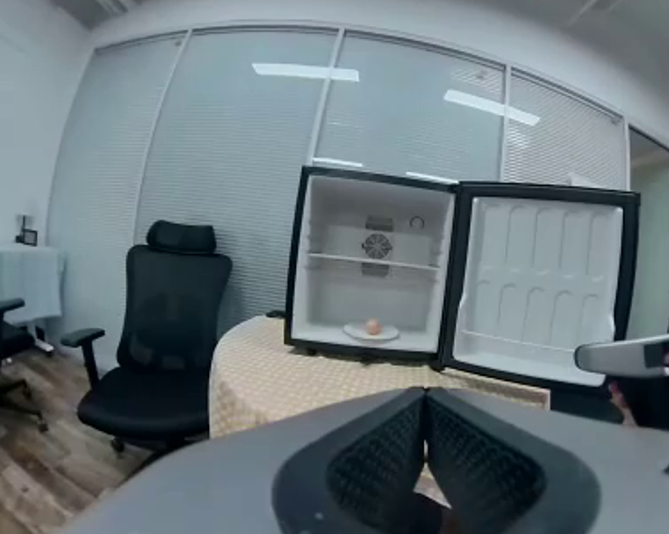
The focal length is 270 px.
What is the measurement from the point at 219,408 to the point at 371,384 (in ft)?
1.094

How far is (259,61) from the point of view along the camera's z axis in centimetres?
145.3

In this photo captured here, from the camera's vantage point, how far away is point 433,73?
1329 millimetres

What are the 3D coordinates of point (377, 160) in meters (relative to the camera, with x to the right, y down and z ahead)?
(0.212, -0.581, 1.391)

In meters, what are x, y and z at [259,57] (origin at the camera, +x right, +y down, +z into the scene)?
(-0.533, -1.265, 1.453)

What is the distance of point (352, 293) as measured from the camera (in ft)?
2.883

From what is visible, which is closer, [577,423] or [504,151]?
[577,423]

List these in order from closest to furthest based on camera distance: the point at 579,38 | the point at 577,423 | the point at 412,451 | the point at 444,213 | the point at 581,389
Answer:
the point at 577,423 → the point at 412,451 → the point at 581,389 → the point at 444,213 → the point at 579,38

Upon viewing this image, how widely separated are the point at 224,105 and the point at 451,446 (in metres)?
1.875

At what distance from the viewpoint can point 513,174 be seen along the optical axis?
4.245 ft

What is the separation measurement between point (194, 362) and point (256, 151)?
1.127 metres

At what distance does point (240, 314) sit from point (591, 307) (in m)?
1.527

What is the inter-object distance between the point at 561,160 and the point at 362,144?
4.250 ft

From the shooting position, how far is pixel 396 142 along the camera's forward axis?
1375 millimetres

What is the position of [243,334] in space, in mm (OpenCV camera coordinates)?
(-278, 201, 825)

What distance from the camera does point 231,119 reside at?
58.31 inches

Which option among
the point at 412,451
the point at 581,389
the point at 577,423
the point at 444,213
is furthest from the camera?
the point at 444,213

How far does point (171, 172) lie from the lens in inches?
60.44

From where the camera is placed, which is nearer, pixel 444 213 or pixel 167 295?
pixel 444 213

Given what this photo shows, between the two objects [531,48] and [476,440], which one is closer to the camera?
[476,440]

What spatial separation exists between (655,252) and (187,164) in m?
3.587

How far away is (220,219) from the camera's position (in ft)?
4.916

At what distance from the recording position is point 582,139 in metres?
1.205
